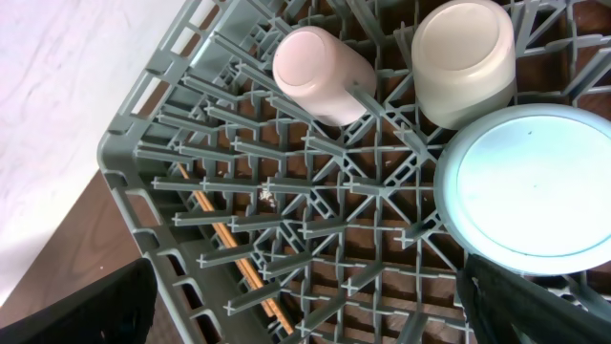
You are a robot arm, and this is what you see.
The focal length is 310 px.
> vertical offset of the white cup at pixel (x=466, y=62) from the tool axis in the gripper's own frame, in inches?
Up: 2.1 inches.
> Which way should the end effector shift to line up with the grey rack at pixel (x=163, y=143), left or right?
Left.
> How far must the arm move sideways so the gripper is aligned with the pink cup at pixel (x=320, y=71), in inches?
Right: 0.5 inches.
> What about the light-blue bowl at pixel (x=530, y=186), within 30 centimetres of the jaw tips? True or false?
True.
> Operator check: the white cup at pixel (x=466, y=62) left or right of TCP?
Right.
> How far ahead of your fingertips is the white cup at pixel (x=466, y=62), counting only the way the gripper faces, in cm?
12.8 centimetres.
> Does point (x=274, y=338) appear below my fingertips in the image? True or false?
True.
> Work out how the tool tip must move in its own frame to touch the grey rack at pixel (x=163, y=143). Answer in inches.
Left: 7.9 inches, down: 3.0 inches, forward: 13.6 inches.
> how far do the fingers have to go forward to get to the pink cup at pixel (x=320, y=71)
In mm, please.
174 millimetres.
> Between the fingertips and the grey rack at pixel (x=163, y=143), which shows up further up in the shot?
The grey rack at pixel (x=163, y=143).
